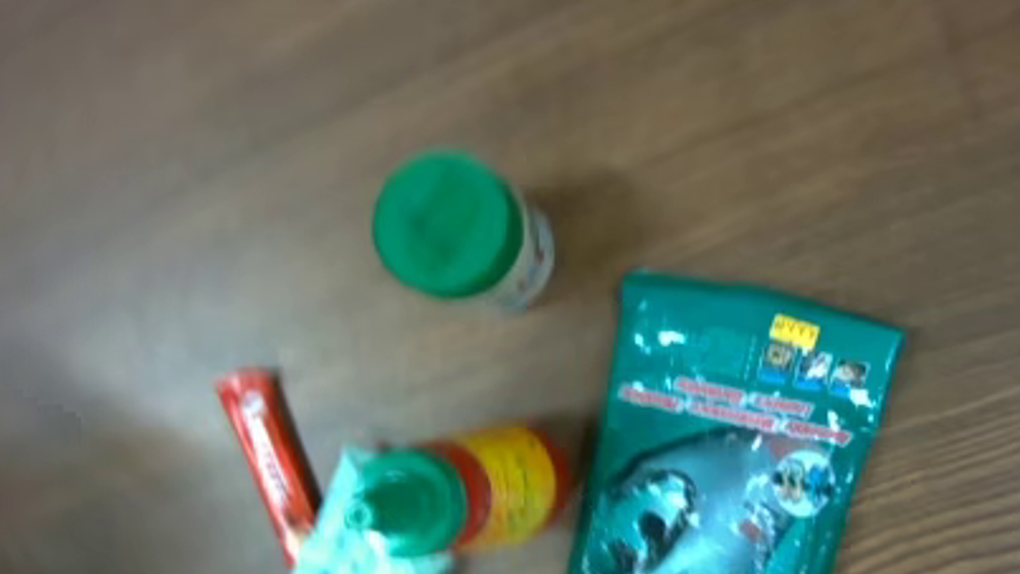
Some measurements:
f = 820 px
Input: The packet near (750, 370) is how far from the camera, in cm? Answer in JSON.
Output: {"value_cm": 39.9}
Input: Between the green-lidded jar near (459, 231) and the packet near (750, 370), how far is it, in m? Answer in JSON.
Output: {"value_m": 0.153}
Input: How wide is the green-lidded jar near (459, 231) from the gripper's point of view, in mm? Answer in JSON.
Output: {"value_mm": 61}
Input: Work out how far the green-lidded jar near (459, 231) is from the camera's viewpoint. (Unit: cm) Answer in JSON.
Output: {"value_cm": 36.7}
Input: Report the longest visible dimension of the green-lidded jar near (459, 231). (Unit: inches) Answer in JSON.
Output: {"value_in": 3.5}
